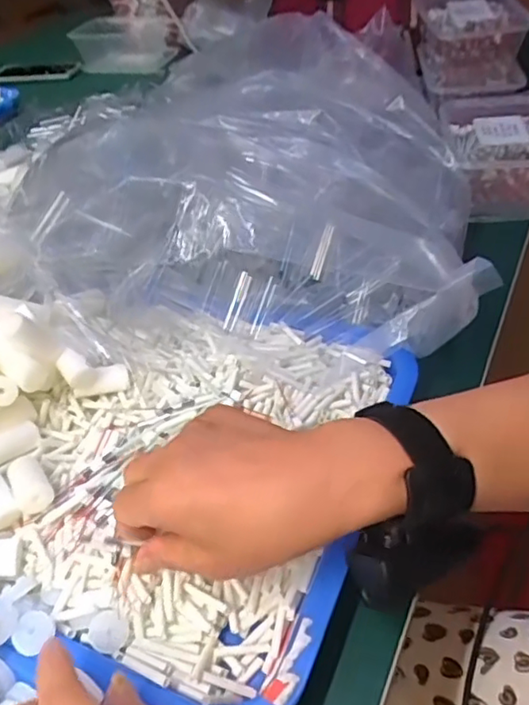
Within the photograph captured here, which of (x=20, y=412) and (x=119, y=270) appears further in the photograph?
(x=119, y=270)

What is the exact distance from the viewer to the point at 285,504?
11.04 inches

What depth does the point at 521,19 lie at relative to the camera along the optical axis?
2.261ft

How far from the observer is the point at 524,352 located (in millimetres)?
1379

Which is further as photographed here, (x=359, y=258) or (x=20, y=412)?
(x=359, y=258)

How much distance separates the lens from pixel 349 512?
281 mm

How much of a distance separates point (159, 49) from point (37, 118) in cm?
34.7

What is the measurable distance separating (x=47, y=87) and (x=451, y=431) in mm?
1035

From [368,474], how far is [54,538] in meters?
0.20

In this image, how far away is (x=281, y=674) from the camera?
0.947ft

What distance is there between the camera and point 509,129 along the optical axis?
0.62m

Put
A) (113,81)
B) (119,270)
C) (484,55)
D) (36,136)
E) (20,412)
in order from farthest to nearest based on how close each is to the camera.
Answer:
(113,81)
(36,136)
(484,55)
(119,270)
(20,412)

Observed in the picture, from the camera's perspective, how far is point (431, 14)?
73.2cm

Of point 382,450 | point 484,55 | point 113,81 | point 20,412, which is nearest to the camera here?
point 382,450

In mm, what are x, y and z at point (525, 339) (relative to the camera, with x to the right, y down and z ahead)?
(593, -30, 1358)

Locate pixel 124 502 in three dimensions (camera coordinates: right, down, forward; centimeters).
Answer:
(-7.4, 7.9, 31.3)

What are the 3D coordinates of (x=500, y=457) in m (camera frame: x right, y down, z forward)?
(0.117, 0.052, 0.296)

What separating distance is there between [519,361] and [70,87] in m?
1.11

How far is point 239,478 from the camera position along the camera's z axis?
28.7cm

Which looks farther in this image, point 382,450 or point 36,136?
point 36,136

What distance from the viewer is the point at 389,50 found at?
70.8 centimetres

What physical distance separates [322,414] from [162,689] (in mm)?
194

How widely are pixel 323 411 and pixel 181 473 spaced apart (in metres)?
0.14
